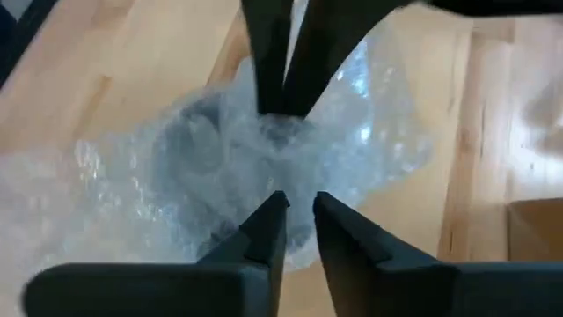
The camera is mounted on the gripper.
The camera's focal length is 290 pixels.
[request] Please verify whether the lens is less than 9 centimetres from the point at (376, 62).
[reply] No.
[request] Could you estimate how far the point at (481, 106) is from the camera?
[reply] The depth is 21.9 centimetres.
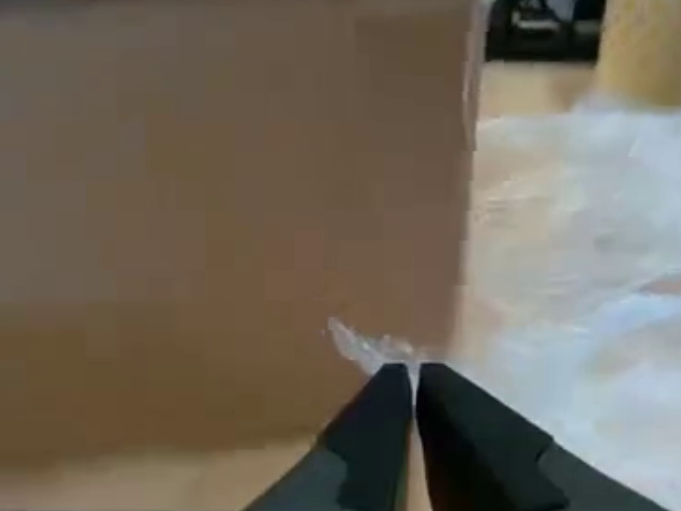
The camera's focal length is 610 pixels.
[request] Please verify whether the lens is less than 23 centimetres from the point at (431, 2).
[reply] Yes.
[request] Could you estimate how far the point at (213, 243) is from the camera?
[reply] The depth is 18.6 centimetres.
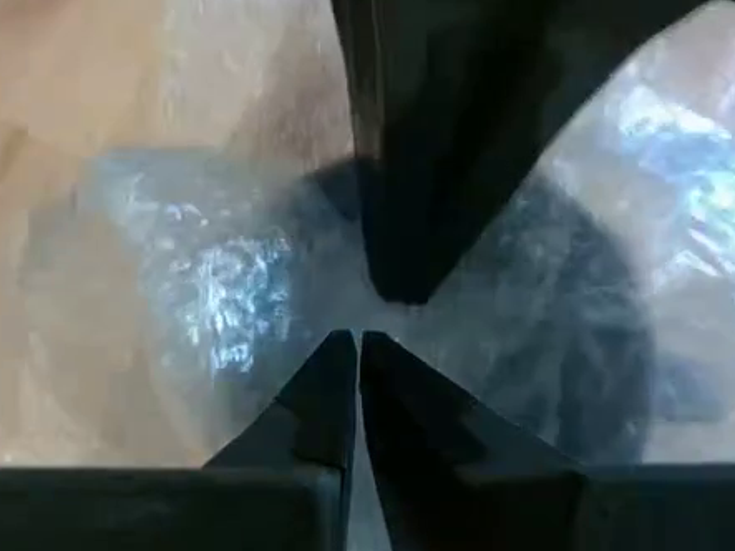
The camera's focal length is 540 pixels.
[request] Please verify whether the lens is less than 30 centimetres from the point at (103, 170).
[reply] Yes.
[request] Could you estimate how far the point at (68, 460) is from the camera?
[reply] The depth is 14.8 centimetres.
